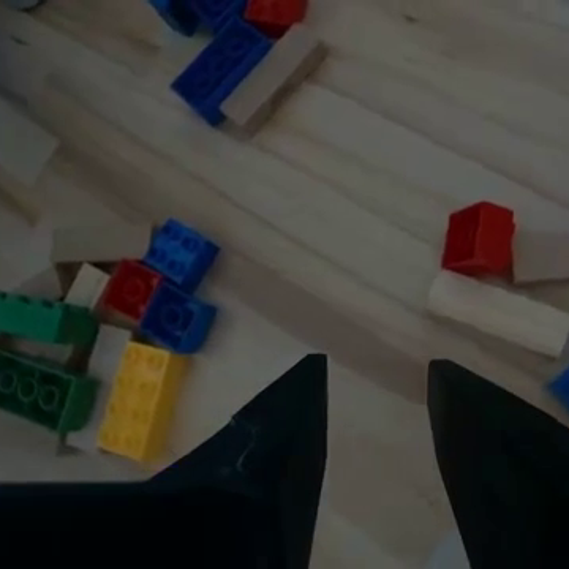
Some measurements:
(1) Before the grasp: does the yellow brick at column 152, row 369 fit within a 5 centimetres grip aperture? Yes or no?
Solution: Yes
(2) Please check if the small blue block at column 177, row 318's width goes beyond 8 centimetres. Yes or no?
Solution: No
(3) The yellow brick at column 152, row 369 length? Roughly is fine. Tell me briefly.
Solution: I make the yellow brick at column 152, row 369 about 6 centimetres.
